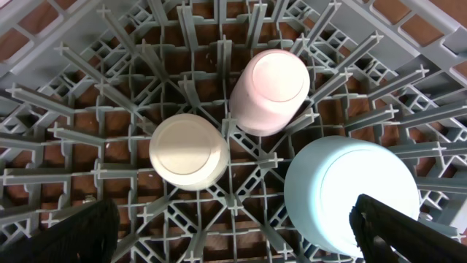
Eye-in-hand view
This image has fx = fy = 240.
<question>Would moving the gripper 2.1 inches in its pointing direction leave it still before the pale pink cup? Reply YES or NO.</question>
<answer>YES</answer>
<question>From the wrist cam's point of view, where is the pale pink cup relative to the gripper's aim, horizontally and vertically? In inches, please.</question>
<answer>Roughly 1.3 inches right and 0.8 inches up.</answer>
